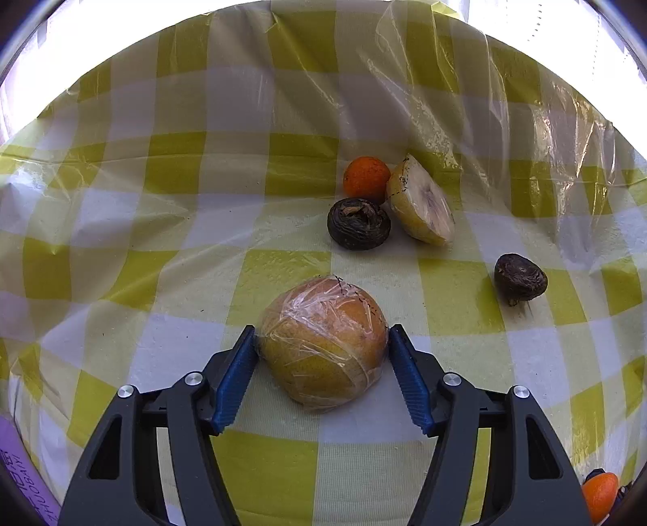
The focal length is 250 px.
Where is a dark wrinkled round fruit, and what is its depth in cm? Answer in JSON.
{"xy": [358, 223], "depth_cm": 15.2}
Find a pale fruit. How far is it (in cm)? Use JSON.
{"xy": [416, 200], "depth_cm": 14.2}
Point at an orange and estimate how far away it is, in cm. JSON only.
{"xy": [367, 176], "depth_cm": 16.6}
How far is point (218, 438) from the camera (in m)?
0.09
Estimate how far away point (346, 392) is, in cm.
9.6
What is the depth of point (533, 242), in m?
0.17
